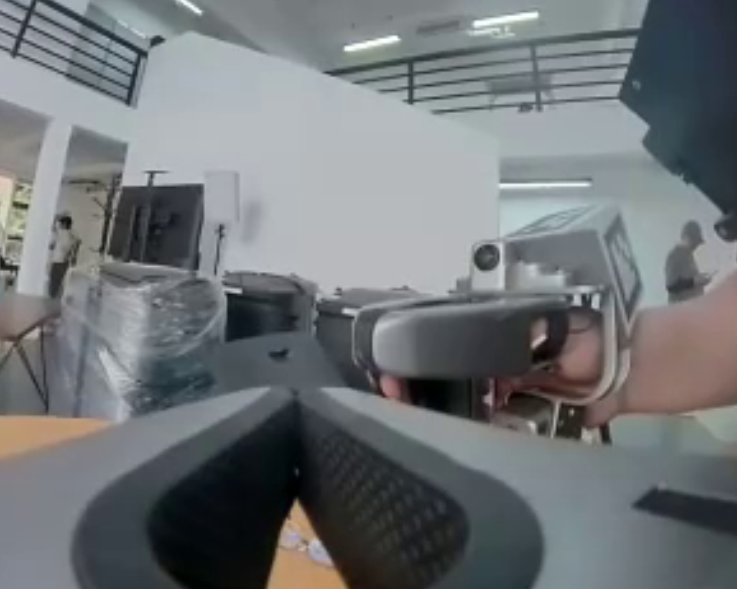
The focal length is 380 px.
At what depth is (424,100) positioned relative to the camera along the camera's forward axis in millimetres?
5434

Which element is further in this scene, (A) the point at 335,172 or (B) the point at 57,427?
(A) the point at 335,172

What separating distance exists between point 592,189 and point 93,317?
6031 millimetres

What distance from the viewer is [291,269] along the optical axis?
3556 millimetres

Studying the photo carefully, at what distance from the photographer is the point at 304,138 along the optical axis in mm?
3469

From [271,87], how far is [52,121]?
3.10 metres

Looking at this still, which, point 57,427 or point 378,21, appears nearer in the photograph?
point 57,427

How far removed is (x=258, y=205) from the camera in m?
3.69

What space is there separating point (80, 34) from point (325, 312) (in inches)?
211.58

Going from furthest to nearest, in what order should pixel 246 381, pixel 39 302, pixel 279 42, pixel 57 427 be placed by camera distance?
pixel 279 42, pixel 39 302, pixel 246 381, pixel 57 427

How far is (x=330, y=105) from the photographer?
3362 millimetres

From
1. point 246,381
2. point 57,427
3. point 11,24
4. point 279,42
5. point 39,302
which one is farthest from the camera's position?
point 279,42

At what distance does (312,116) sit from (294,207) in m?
0.94

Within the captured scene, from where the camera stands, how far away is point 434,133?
302.7 cm

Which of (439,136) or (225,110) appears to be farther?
(225,110)

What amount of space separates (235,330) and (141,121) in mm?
3998

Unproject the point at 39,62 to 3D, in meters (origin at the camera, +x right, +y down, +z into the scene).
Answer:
(-4.232, -2.776, 3.203)

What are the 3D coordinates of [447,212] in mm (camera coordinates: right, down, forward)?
(638, -628, 3030)

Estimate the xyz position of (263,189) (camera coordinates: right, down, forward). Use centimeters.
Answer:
(-104.4, -103.1, 365.8)

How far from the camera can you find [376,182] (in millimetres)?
3228

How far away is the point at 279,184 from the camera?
3.60m

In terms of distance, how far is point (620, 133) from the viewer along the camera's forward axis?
4010 millimetres

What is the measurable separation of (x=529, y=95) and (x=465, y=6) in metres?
3.81
